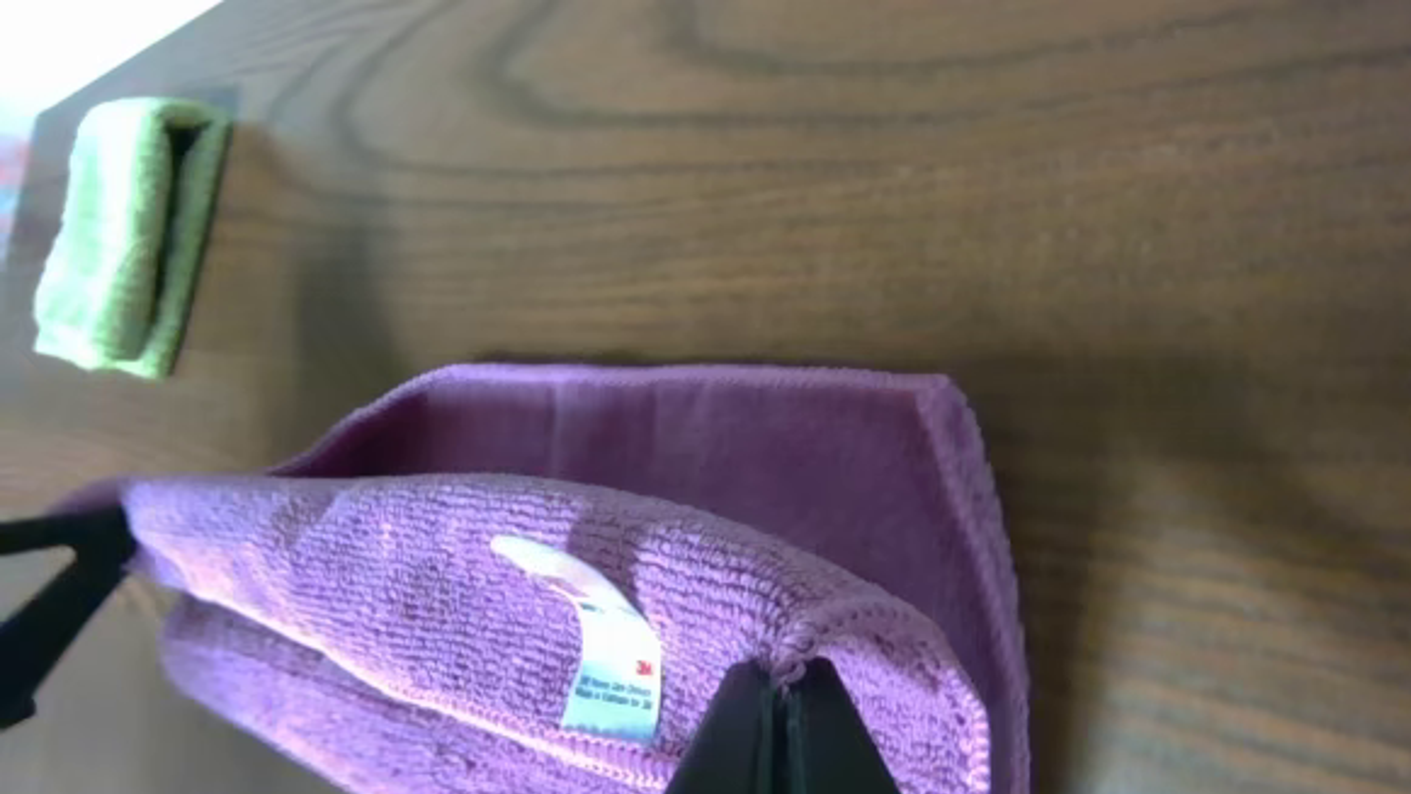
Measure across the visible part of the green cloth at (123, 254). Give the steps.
Real size ≈ 14.6 cm
Edge pixels: (95, 368), (162, 99)
Apparent size = √((162 - 95)² + (368 - 99)²) = 277 px
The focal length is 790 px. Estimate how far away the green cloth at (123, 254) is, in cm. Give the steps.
Distance = focal length · real size / apparent size = 790 · 14.6 / 277 = 41.6 cm
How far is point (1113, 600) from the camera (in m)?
0.142
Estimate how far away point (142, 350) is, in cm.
41.7
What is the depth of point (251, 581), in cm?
20.5
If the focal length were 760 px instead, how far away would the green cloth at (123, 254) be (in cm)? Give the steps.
Distance = focal length · real size / apparent size = 760 · 14.6 / 277 = 40.1 cm
